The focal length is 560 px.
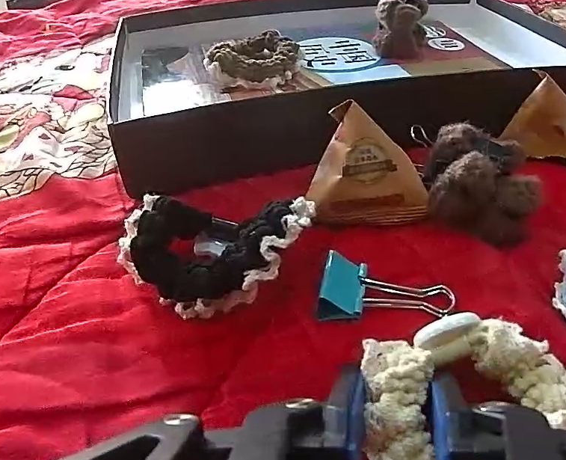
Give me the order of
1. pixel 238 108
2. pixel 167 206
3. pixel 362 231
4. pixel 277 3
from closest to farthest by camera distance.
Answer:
pixel 167 206
pixel 362 231
pixel 238 108
pixel 277 3

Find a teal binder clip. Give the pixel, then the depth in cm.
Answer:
(344, 287), 19.6 cm

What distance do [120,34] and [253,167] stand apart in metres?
0.20

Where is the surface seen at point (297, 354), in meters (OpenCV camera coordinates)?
(0.004, 0.041, 0.180)

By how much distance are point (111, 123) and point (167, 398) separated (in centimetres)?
12.9

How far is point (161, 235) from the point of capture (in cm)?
20.4

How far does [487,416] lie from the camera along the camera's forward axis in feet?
0.32

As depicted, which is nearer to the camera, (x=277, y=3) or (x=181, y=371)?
(x=181, y=371)

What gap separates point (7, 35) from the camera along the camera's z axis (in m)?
0.55

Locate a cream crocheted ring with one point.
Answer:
(484, 364)

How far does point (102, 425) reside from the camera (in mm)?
162

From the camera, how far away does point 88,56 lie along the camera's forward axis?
463 mm

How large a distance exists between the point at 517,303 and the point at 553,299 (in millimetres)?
14

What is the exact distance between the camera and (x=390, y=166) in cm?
22.6

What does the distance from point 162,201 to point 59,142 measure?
0.15 meters

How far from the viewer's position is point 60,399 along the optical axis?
0.17m

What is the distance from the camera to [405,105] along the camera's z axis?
0.27 metres

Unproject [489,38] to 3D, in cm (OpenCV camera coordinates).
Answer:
(16.8, -16.4, 42.6)

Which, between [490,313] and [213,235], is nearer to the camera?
[490,313]

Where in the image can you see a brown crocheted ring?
(253, 55)
